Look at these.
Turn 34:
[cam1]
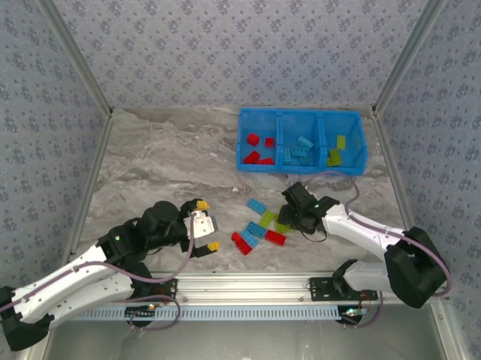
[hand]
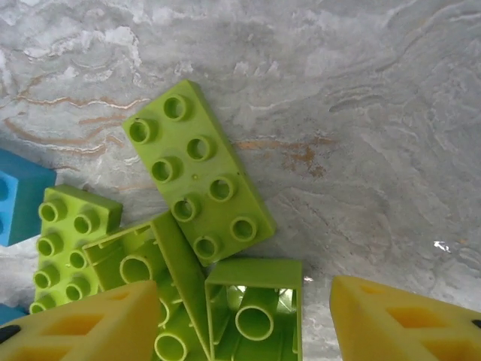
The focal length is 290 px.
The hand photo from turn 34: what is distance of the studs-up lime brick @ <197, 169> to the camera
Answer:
106 mm
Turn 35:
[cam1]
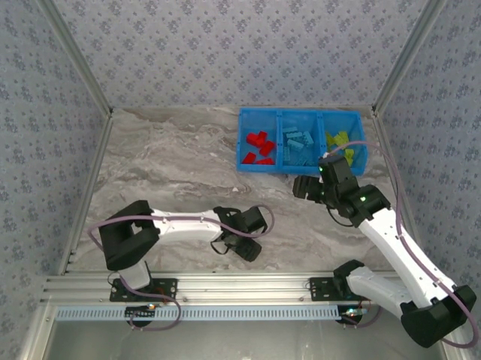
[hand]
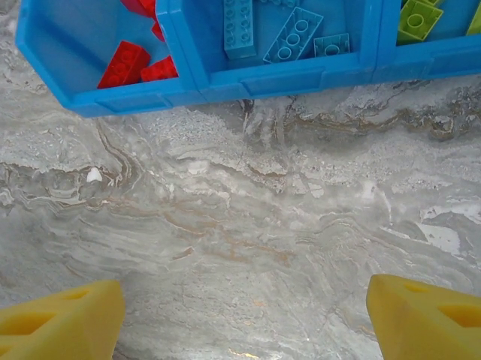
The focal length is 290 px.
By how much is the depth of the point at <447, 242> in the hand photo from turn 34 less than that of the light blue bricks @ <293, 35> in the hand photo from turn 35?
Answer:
185 mm
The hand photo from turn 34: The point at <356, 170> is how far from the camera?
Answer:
104 mm
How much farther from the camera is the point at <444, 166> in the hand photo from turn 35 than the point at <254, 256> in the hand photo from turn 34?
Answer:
139 mm
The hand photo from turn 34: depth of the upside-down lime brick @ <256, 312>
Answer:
102 mm
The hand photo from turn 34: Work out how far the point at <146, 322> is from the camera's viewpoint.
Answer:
83 mm
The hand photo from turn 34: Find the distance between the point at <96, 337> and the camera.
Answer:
59 mm
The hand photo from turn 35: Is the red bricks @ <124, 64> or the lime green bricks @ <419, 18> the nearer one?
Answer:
the lime green bricks
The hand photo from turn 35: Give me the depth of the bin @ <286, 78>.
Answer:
253 mm
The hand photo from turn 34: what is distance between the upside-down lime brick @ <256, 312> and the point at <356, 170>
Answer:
61 mm
